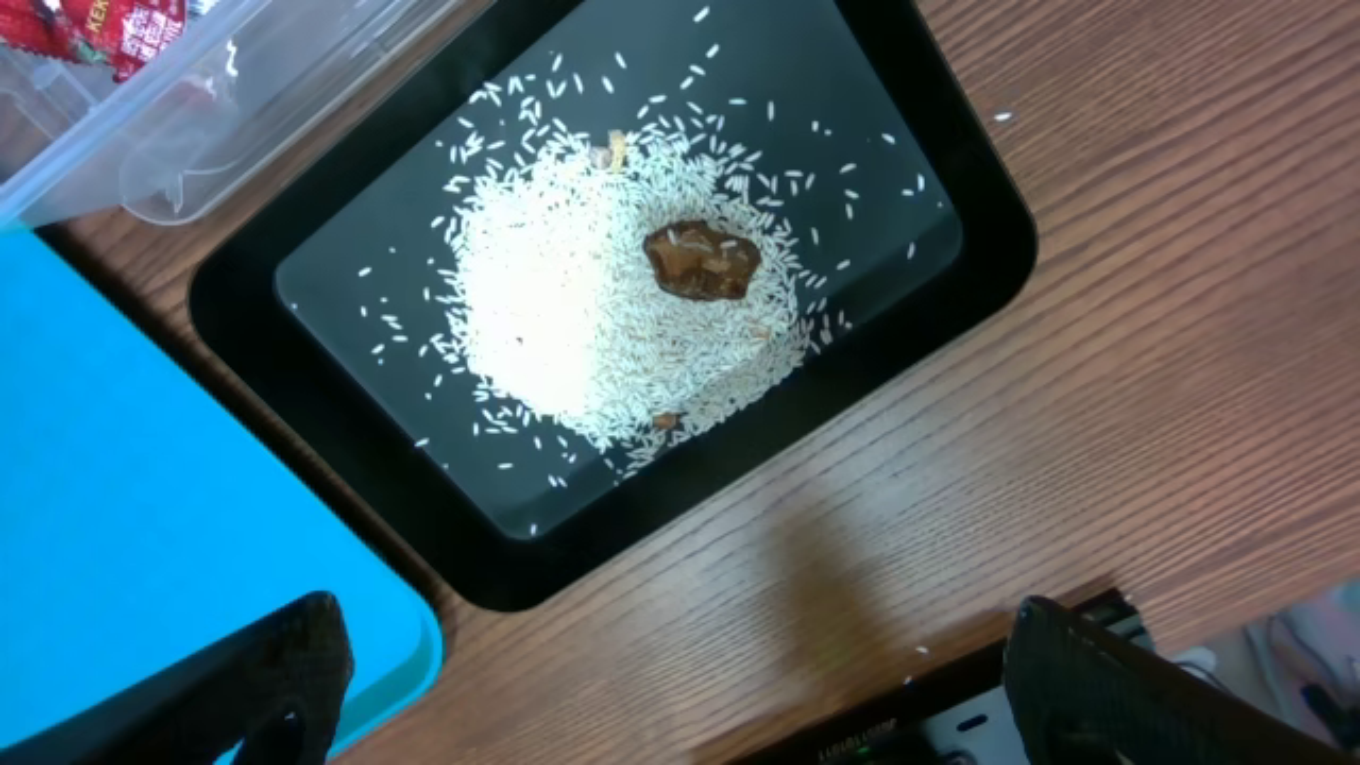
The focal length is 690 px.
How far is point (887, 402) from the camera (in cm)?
31.1
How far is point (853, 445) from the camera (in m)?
0.318
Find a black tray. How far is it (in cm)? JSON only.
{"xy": [513, 538], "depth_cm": 33.2}
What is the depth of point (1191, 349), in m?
0.303
